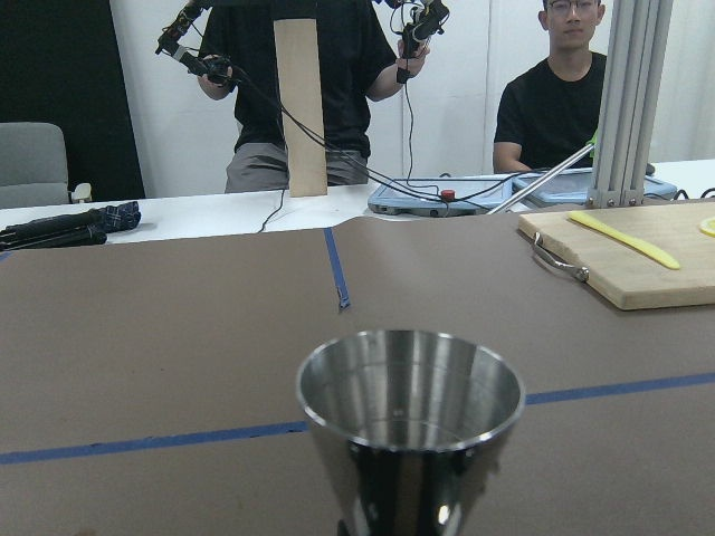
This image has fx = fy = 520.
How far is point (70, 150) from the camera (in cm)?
221.7
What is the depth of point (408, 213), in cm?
108.4
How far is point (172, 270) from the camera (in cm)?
57.8
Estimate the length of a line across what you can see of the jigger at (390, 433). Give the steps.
True span ≈ 5.9 cm
Edges: (311, 433), (507, 433)
Span in pixels = 507 - 311 = 196 px
